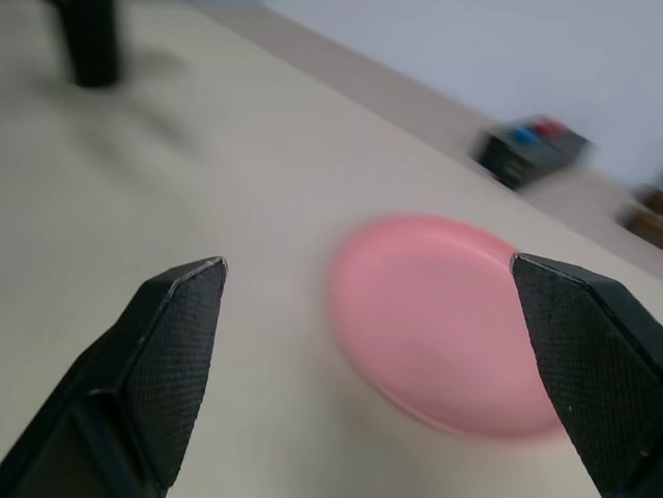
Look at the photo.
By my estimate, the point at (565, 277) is 8 centimeters from the camera.
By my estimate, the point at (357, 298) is 29 centimeters from the camera.
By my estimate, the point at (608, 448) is 7 centimeters from the camera.
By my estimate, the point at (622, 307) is 7 centimeters from the camera.
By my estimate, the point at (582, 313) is 7 centimeters from the camera.
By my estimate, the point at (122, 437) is 6 centimeters from the camera.
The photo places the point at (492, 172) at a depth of 50 centimeters.
